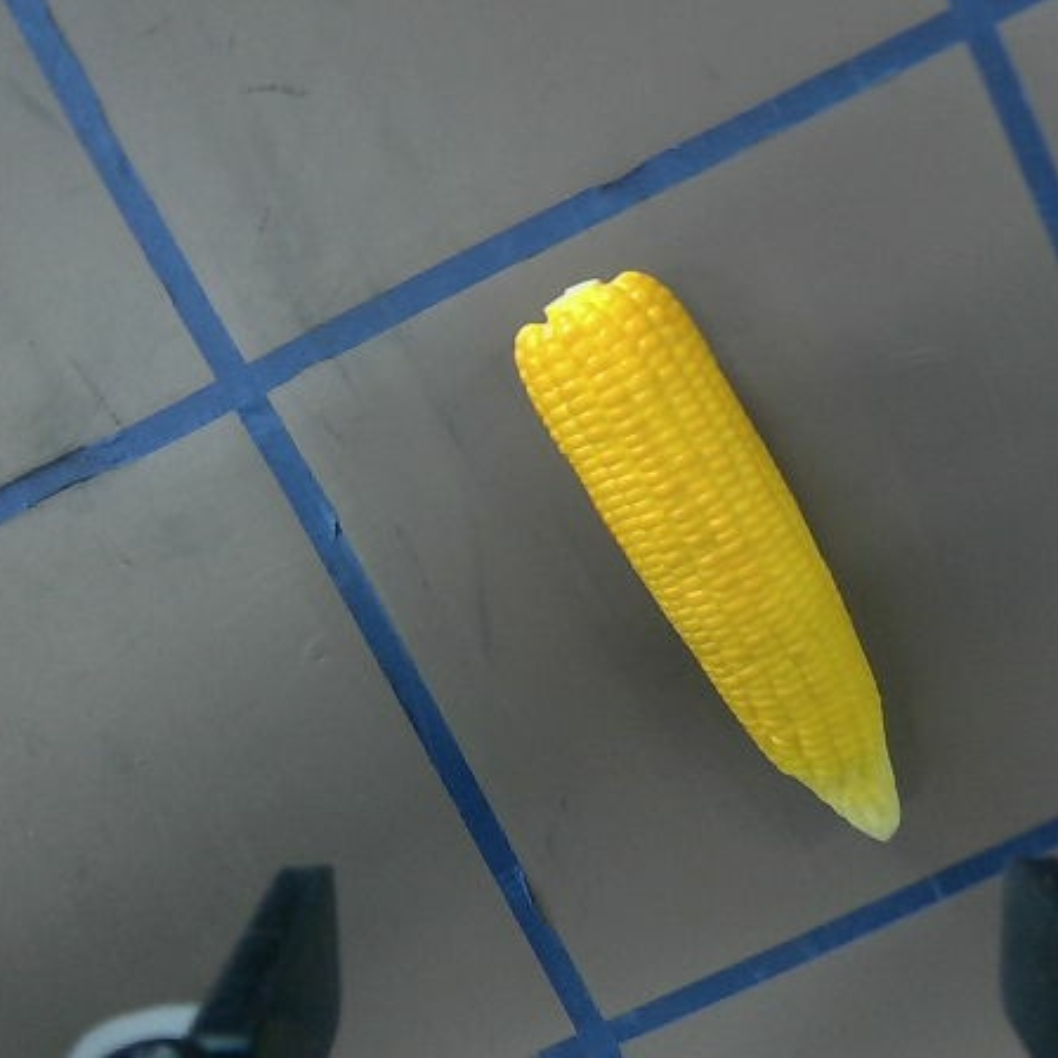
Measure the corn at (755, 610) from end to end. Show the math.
True span ≈ 19.3 cm
Edge pixels: (570, 289), (886, 837)
Span in pixels = √((886 − 570)² + (837 − 289)²) = 633 px
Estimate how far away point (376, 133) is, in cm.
32.5
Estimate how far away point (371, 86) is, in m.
0.32
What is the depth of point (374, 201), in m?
0.33
